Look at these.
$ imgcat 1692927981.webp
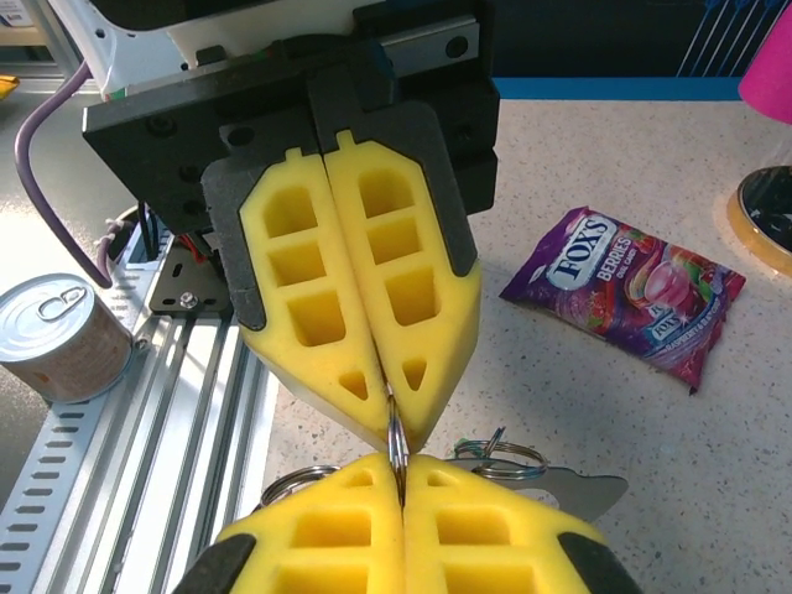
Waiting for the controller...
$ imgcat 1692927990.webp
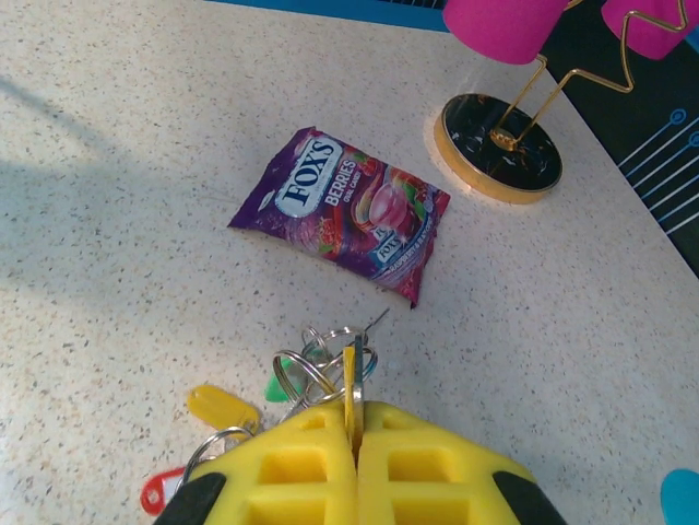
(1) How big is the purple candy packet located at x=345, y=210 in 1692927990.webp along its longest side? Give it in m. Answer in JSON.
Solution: {"estimate_m": 0.163}
